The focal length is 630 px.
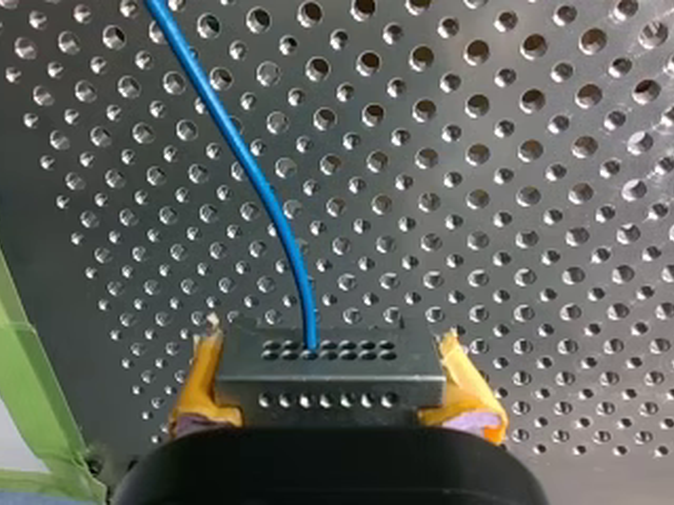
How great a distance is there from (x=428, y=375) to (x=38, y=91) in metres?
0.233

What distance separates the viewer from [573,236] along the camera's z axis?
0.277 meters

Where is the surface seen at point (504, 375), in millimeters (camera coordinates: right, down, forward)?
(84, 62, 319)

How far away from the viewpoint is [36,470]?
0.427 m

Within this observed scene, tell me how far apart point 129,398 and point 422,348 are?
0.948 feet

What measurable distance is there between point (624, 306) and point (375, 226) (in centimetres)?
11.9

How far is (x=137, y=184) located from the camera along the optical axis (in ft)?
0.947

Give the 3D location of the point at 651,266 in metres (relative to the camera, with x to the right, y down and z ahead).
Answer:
(0.135, 0.006, 0.277)

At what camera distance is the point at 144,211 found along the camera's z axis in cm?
29.6

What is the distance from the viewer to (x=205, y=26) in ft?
0.812

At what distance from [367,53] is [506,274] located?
115 millimetres

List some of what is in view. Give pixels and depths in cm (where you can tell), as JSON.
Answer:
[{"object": "blue cable", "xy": [260, 179]}, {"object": "grey connector", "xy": [329, 369], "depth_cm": 11.5}]

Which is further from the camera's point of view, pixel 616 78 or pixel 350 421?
pixel 616 78

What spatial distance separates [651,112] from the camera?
243mm

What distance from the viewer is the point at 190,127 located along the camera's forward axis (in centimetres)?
27.4

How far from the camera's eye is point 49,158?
0.952 ft

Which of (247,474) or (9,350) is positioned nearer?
(247,474)
